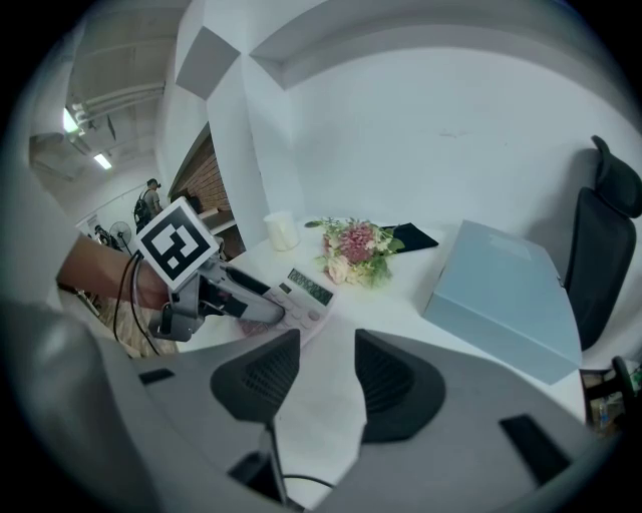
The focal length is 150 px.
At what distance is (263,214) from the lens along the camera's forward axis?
0.612 meters

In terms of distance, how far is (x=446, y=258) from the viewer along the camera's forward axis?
0.297 m

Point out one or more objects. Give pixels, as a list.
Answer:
- calculator (301,294)

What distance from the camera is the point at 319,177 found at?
601mm

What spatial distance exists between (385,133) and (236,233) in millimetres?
1252

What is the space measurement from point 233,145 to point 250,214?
32.5 cm

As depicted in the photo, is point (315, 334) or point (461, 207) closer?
point (315, 334)

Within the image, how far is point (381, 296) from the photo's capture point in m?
0.244

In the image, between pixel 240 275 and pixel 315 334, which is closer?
pixel 315 334

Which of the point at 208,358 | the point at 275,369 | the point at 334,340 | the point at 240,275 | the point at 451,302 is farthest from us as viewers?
the point at 240,275

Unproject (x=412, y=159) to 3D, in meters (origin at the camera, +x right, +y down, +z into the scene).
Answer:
(0.270, -0.295, 0.392)

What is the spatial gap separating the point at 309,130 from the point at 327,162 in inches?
6.14

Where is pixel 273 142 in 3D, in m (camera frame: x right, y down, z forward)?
(-0.207, -0.432, 0.493)

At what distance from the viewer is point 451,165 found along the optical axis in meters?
0.337

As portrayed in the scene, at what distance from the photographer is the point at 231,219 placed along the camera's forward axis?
989 millimetres

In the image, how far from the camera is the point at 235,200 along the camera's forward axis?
71.1 cm

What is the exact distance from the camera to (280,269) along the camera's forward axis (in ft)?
1.138

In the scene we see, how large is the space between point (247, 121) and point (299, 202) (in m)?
0.398
